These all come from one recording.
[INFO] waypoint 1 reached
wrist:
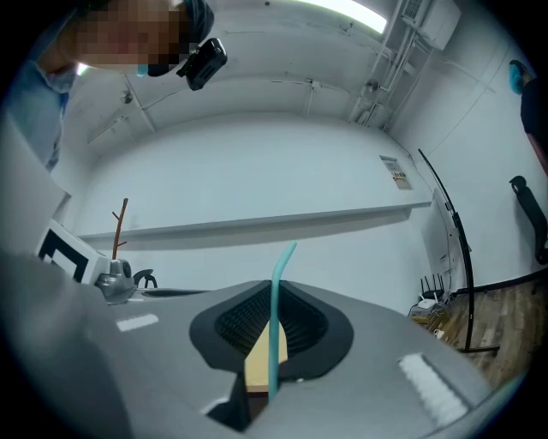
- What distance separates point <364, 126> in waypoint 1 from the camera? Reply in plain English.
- The range from the camera to point <364, 126> in waypoint 1 is 173.3 centimeters.
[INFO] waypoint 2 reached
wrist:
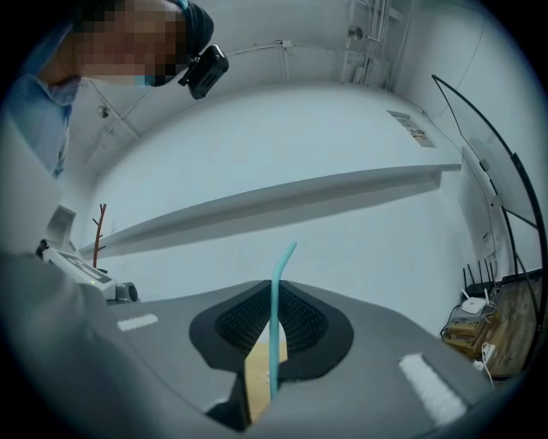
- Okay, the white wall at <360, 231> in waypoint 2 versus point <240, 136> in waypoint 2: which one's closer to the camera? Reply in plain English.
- Between the white wall at <360, 231> in waypoint 2 and point <240, 136> in waypoint 2, the one more in the foreground is the white wall at <360, 231> in waypoint 2.
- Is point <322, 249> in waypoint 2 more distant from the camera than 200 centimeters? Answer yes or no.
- no
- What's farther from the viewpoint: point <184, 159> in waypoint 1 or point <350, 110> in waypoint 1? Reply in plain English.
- From the camera's viewpoint, the farther of point <184, 159> in waypoint 1 and point <350, 110> in waypoint 1 is point <350, 110> in waypoint 1.
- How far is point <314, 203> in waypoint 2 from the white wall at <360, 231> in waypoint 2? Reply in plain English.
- Measured point to point, point <314, 203> in waypoint 2 and the white wall at <360, 231> in waypoint 2 are 30.9 centimeters apart.
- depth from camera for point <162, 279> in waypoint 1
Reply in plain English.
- The camera sees point <162, 279> in waypoint 1 at a depth of 82.8 centimeters.
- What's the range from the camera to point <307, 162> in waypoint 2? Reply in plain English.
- The picture puts point <307, 162> in waypoint 2 at a depth of 66.0 centimeters.
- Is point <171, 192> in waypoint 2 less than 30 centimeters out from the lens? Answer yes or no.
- no
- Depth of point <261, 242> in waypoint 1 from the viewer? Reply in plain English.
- Looking through the camera, point <261, 242> in waypoint 1 is about 102.7 centimeters away.
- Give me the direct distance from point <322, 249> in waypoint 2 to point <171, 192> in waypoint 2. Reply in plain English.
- Point <171, 192> in waypoint 2 lies at a distance from point <322, 249> in waypoint 2 of about 98.2 centimeters.
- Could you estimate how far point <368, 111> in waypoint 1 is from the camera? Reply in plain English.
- Point <368, 111> in waypoint 1 has a depth from the camera of 151.4 centimeters.
